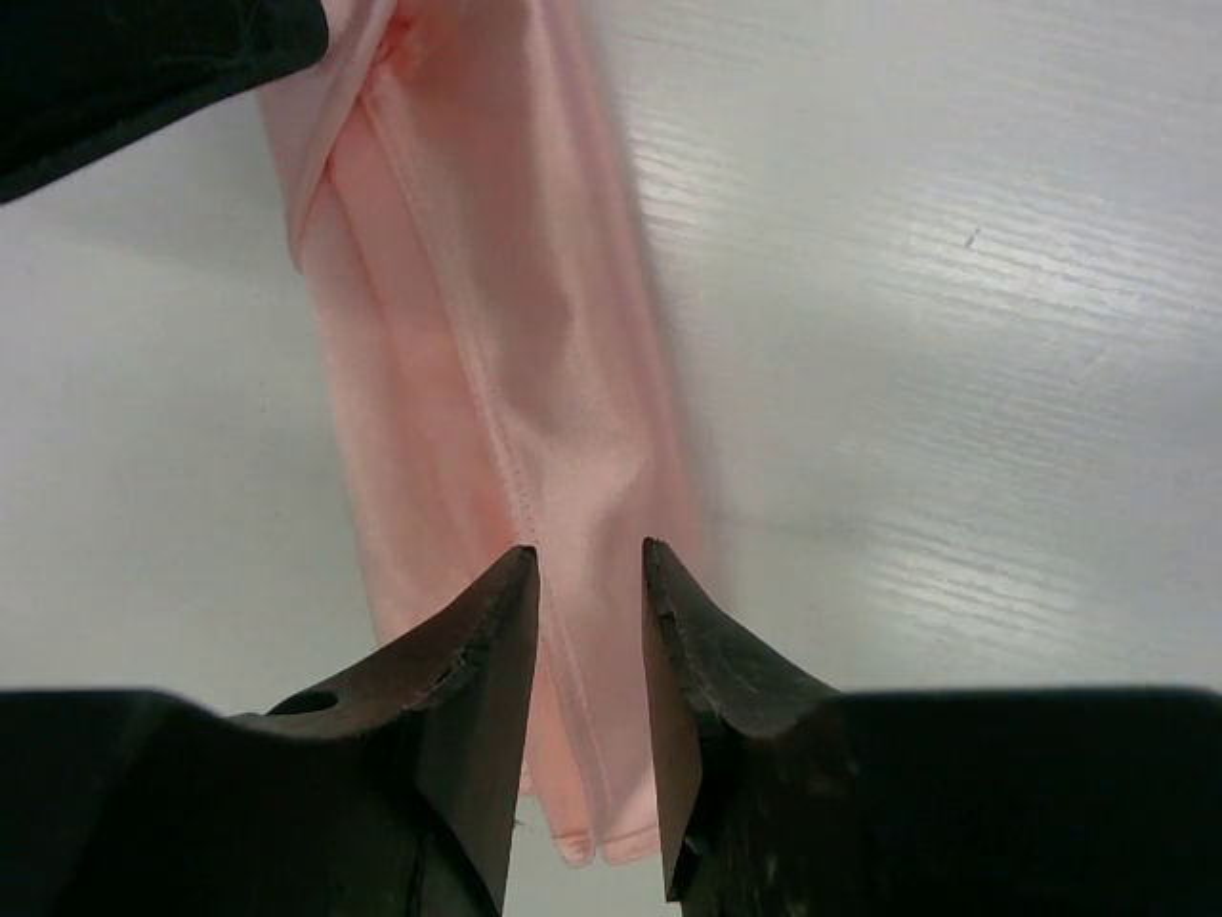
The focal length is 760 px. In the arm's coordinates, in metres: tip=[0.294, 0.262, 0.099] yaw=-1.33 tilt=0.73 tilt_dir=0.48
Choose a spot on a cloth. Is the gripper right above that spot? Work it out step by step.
Cloth: pixel (464, 228)
Where the gripper would land: (644, 493)
Gap right in the image ≈ -0.050 m
Gap up in the image ≈ 0.074 m
Image right, in the arm's axes = (cos(yaw), sin(yaw)) = (cos(-1.33), sin(-1.33)) = (0.238, -0.971)
Image up, in the arm's axes = (-sin(yaw), cos(yaw)) = (0.971, 0.238)
Move = gap right × image right + gap up × image up = -0.050 × (0.238, -0.971) + 0.074 × (0.971, 0.238) = (0.060, 0.066) m
Goal = tip + move = (0.294, 0.262) + (0.060, 0.066) = (0.354, 0.328) m
Length of the move = √(0.060² + 0.066²) = 0.089 m
Lined up (within 0.02 m)? 0.089 ≥ 0.02, so no
